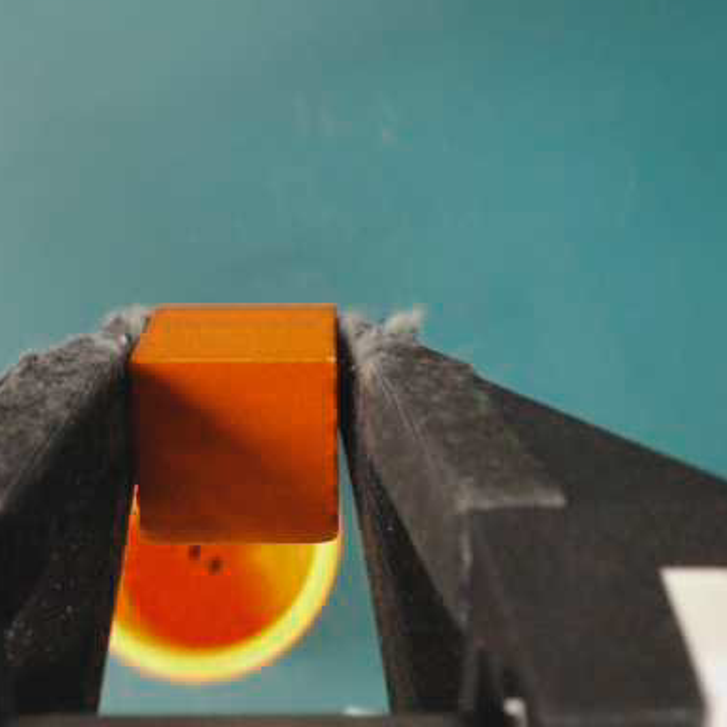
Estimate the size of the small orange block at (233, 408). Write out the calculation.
Real size ≈ 3.0 cm
Endpoints: (233, 305), (235, 539)
Size in pixels = √((235 - 233)² + (539 - 305)²) = 234 px
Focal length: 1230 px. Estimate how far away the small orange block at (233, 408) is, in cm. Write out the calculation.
Distance = focal length × real size / size in pixels = 1230 × 3.0 / 234 = 15.8 cm
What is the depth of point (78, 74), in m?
0.351
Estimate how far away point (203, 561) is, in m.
0.299
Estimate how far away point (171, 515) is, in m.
0.153
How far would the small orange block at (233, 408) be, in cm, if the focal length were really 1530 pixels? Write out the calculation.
Distance = focal length × real size / size in pixels = 1530 × 3.0 / 234 = 19.6 cm
